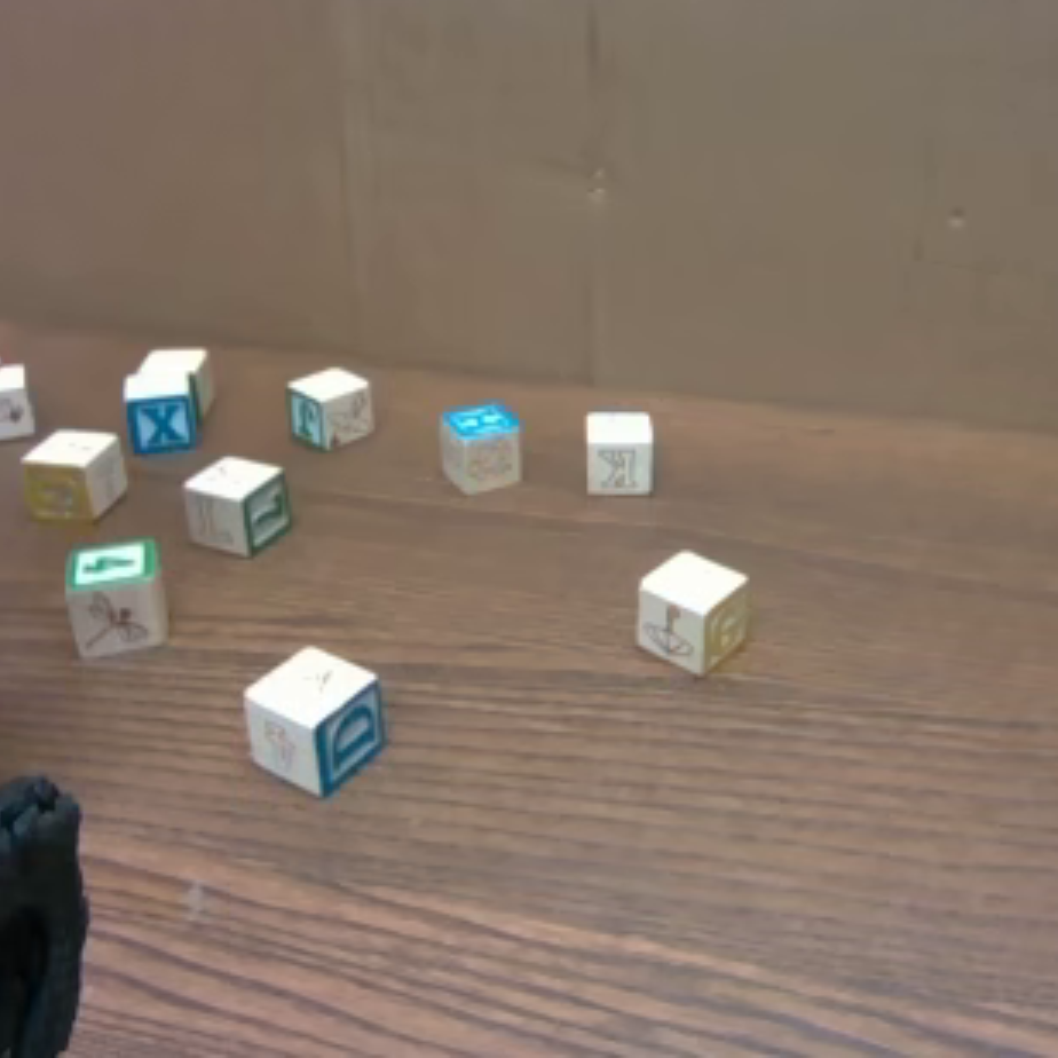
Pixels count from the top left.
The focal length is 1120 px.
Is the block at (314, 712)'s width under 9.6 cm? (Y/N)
Y
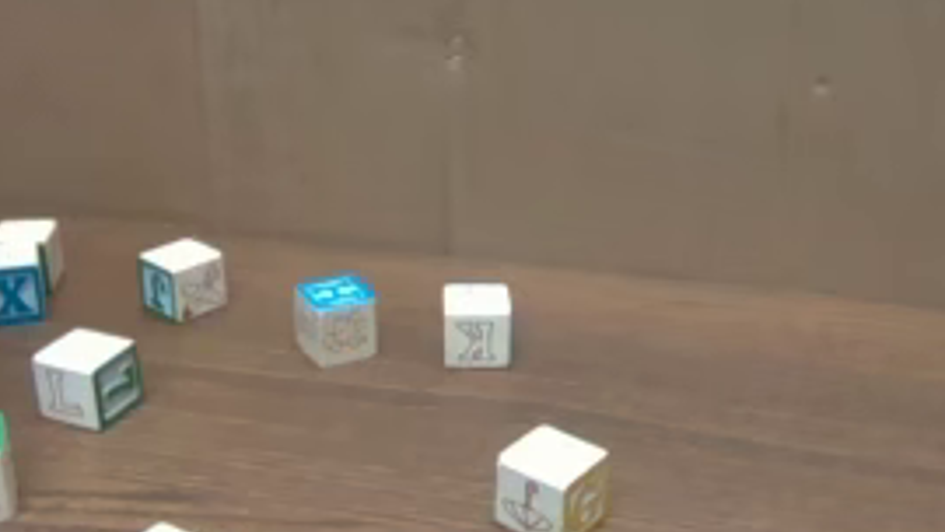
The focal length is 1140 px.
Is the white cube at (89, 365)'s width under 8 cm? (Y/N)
Y
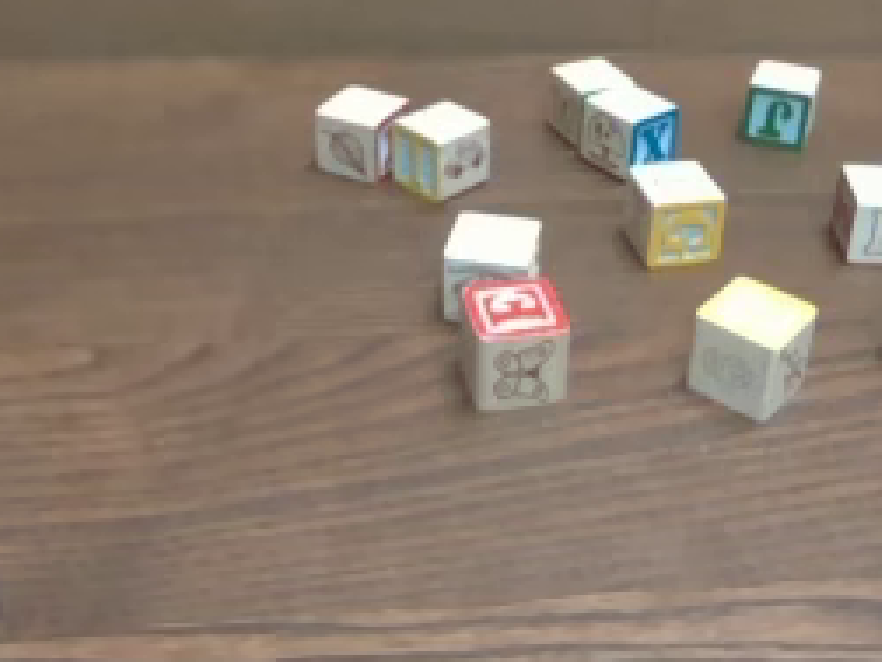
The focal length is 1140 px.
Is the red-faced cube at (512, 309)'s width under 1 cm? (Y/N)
N
